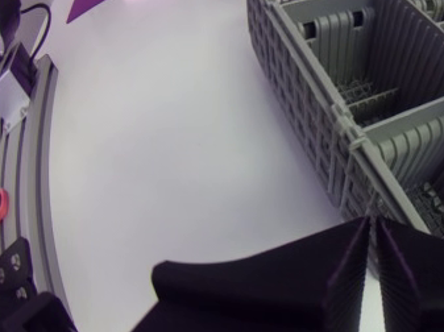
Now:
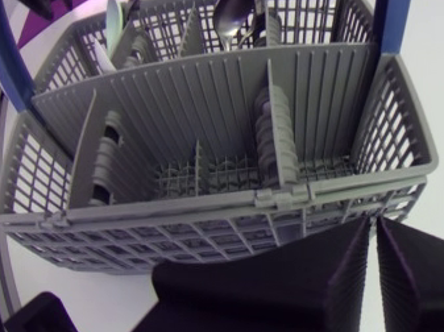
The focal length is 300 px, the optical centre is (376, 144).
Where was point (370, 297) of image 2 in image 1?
out of view
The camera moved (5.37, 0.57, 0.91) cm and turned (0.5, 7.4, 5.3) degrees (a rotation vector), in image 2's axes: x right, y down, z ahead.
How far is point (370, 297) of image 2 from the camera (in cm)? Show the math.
Same point in image 1: out of view, so can't triangulate
Depth ~ 18.5 cm
